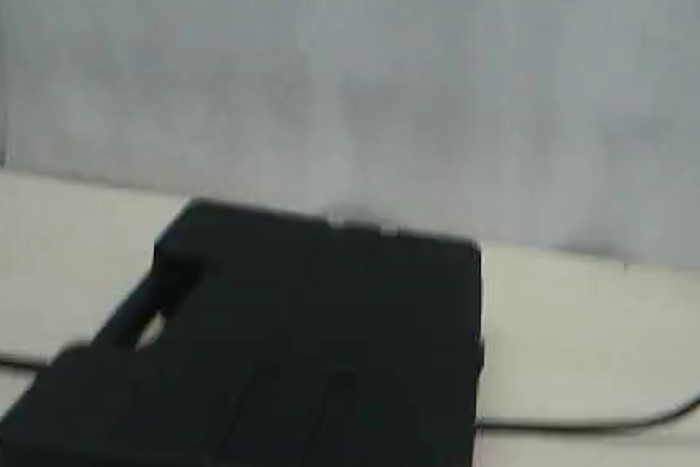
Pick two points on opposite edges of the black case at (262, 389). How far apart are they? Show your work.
Physical size ≈ 19.7 cm
Edge pixels: (55, 362), (474, 417)
Size in the image = √((474 − 55)² + (417 − 362)²) = 423 px
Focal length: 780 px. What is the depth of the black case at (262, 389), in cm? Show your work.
Depth = focal length × physical size ÷ size in the image = 780 × 19.7 ÷ 423 = 36.3 cm
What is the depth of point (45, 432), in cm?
32.7
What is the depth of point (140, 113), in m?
0.693
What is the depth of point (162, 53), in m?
0.664
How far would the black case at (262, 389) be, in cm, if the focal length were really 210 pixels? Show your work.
Depth = focal length × physical size ÷ size in the image = 210 × 19.7 ÷ 423 = 9.8 cm
